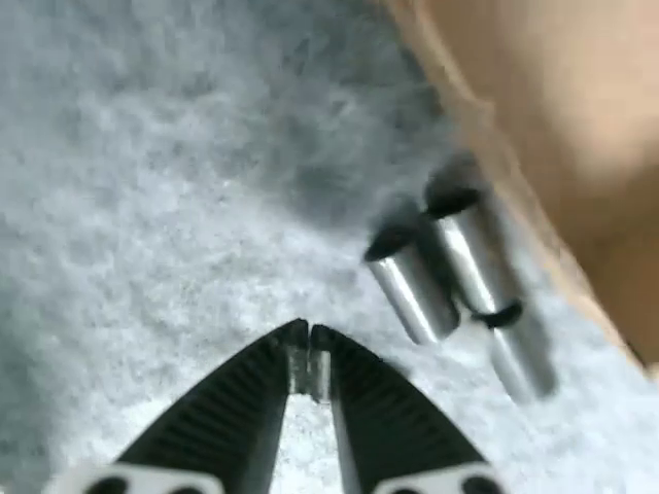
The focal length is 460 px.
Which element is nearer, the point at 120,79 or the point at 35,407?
the point at 120,79

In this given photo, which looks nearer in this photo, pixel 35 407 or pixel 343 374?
pixel 343 374

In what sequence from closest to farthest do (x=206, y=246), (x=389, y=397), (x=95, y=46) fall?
(x=389, y=397), (x=95, y=46), (x=206, y=246)

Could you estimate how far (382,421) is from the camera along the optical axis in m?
0.09

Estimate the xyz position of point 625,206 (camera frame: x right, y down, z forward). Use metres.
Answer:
(0.089, -0.013, 0.146)

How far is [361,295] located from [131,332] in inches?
3.16

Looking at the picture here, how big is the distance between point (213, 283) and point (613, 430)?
0.542 feet

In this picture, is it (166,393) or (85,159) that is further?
(166,393)

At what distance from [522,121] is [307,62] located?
64 mm

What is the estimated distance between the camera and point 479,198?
14.3cm

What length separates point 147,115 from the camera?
0.13m

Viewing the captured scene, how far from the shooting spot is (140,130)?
13.3cm

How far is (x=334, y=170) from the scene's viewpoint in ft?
0.46

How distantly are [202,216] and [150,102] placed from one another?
0.04 metres

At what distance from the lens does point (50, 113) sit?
13.1 centimetres

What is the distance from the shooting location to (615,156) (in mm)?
140

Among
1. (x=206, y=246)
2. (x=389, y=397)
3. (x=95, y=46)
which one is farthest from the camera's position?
(x=206, y=246)

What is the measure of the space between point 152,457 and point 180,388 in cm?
9.8

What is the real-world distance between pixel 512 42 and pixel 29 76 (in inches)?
5.19

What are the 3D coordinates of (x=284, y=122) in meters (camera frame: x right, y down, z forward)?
(-0.016, -0.036, 0.134)

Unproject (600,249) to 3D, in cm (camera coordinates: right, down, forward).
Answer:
(8.3, 0.1, 15.0)

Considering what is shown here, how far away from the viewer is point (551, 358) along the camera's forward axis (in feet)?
0.56

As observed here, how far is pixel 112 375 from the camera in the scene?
0.545ft
